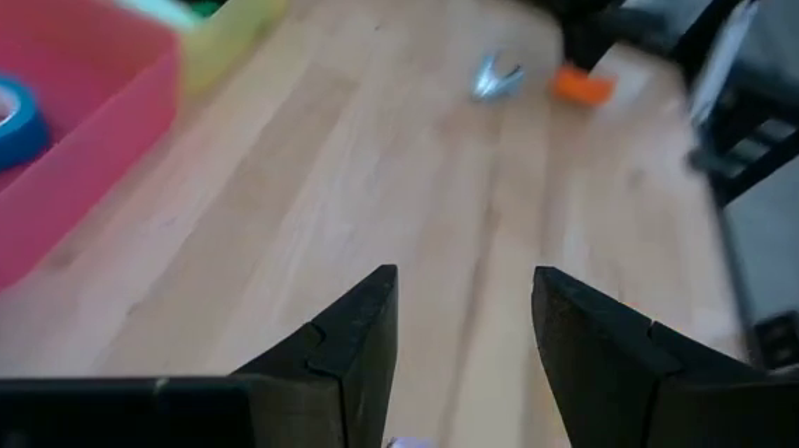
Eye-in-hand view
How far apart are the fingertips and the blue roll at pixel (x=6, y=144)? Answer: roughly 30.6 cm
